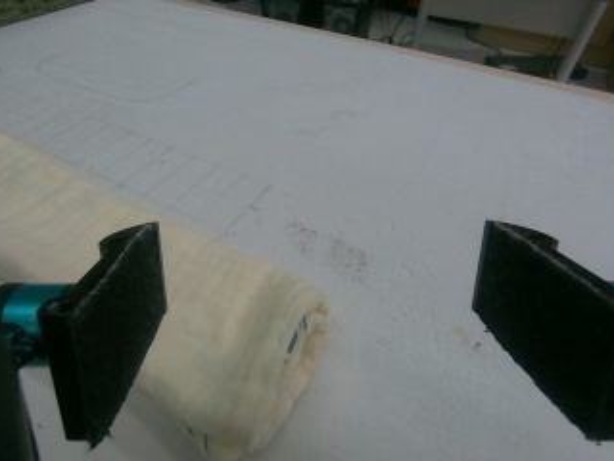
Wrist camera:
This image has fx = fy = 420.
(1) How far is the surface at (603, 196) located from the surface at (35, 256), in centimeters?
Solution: 31.5 centimeters
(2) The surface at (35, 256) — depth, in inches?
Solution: 6.4 inches
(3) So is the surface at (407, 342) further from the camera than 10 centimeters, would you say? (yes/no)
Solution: yes
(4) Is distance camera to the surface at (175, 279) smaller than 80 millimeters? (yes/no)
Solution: no
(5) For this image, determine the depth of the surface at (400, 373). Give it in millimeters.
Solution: 170 millimeters
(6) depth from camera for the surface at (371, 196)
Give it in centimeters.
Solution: 25.2 centimeters
